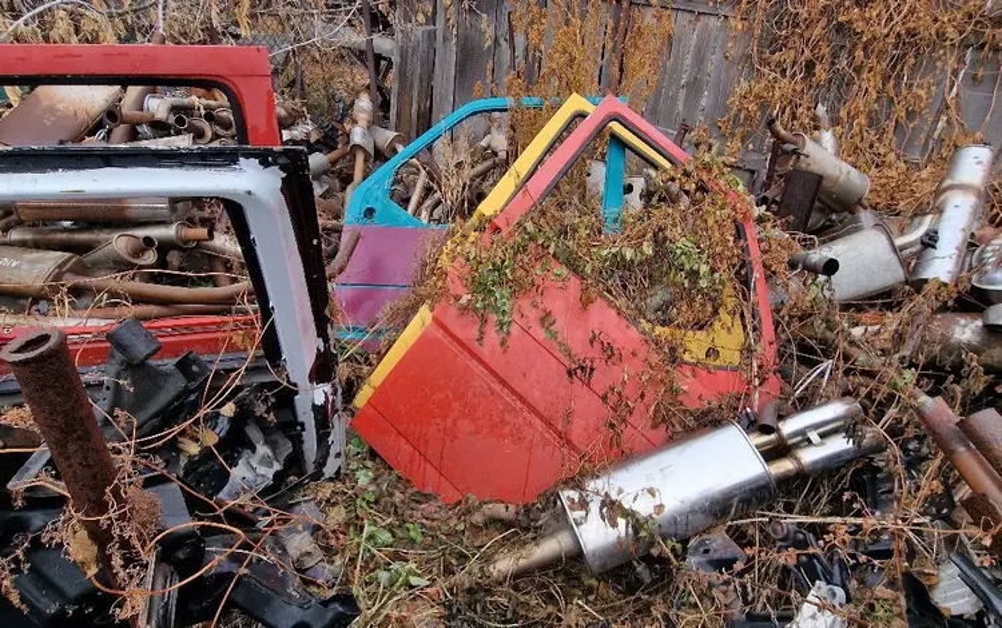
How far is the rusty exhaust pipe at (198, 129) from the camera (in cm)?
475.0
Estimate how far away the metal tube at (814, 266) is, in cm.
360.5
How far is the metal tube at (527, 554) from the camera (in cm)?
248.2
